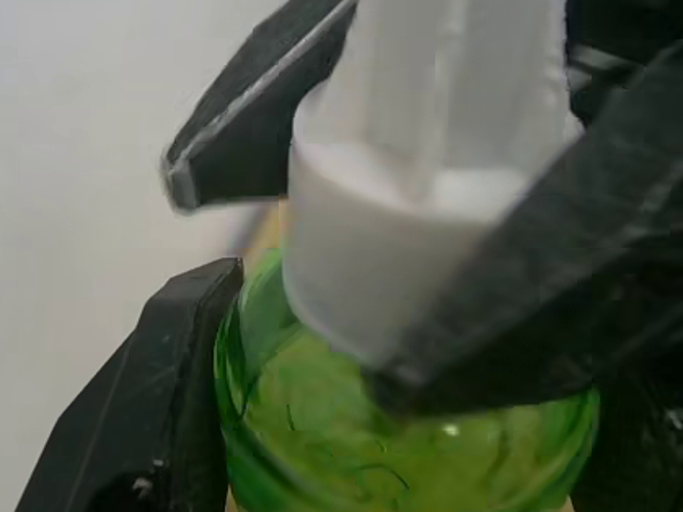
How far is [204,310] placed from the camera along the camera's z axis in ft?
0.23

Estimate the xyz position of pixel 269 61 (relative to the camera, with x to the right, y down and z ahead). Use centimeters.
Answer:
(-0.7, -2.0, 6.4)

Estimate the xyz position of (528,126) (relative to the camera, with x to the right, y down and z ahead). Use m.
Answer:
(0.017, -0.012, 0.058)

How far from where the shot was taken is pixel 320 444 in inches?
2.63

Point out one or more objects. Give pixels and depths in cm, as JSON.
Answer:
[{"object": "small translucent green bottle", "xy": [396, 468], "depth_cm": 6.6}]

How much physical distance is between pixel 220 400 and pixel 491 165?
3.7 cm

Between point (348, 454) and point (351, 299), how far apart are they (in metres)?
0.02

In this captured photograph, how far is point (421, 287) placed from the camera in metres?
0.06

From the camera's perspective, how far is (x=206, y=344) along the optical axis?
0.07 metres

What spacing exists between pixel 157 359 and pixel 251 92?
0.094 feet

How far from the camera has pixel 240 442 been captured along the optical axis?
69mm

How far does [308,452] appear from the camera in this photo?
0.07 metres

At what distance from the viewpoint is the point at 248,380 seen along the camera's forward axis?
69mm

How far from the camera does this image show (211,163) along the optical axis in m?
0.07
